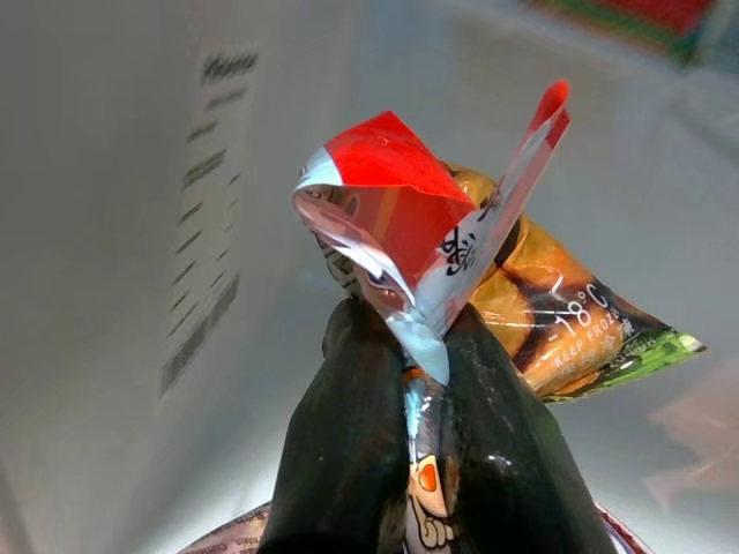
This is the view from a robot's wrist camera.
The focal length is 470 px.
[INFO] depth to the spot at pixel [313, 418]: 0.061 meters
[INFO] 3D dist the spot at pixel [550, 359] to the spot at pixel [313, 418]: 0.052 meters
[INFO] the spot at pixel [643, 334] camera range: 0.097 meters
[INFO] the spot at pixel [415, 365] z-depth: 0.069 meters
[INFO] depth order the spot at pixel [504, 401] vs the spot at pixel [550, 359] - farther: the spot at pixel [550, 359]
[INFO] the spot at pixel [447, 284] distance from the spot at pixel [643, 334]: 0.052 meters
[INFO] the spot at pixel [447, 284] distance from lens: 0.074 meters
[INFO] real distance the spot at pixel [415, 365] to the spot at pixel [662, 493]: 0.266 meters
